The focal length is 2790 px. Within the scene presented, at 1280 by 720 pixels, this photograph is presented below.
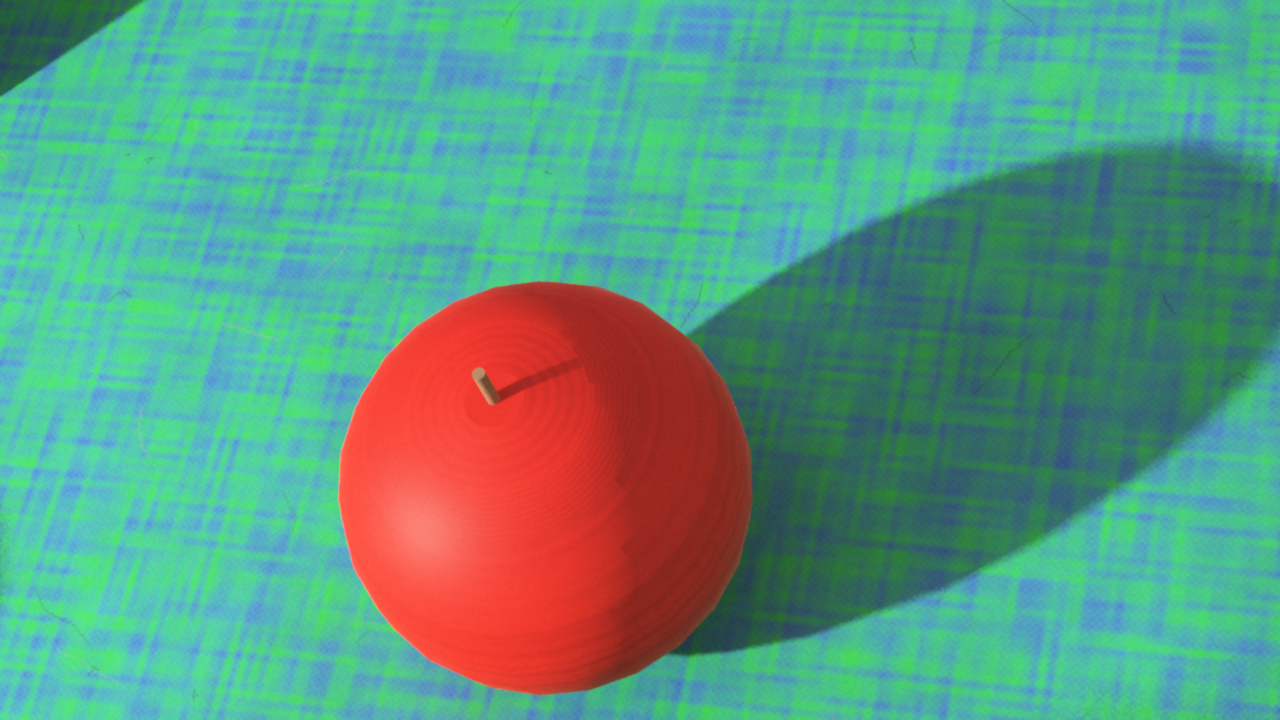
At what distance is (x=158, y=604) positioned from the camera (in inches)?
23.81

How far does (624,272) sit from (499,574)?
0.392 feet

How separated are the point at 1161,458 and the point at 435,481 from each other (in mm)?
151

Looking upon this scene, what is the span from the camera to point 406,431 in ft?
1.723

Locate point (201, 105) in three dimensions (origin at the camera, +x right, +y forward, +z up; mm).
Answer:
(-105, 668, 61)

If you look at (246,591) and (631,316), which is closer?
(631,316)

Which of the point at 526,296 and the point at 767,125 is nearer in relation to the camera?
the point at 526,296

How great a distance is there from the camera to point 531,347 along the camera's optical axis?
0.526 m

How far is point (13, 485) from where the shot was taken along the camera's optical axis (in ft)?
2.062

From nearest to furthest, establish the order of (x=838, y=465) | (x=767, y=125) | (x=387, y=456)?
1. (x=387, y=456)
2. (x=838, y=465)
3. (x=767, y=125)

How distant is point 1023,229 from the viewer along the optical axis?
59.9 centimetres

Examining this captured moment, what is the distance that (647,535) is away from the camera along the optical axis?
20.41 inches

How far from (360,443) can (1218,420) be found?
0.570 ft

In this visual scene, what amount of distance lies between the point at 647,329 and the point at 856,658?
0.269 ft

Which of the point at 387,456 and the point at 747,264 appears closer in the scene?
the point at 387,456

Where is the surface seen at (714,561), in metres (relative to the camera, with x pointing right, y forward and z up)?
(0.014, 0.533, -0.038)

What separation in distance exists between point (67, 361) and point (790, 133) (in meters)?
0.174

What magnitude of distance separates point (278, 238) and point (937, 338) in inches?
6.19

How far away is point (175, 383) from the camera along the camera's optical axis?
2.072ft

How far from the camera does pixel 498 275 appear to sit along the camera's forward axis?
0.625 m

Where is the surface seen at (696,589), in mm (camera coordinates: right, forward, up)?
(11, 532, -44)

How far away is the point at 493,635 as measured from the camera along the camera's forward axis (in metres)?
0.523

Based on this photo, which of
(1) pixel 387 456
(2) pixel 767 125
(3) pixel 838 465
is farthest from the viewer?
(2) pixel 767 125
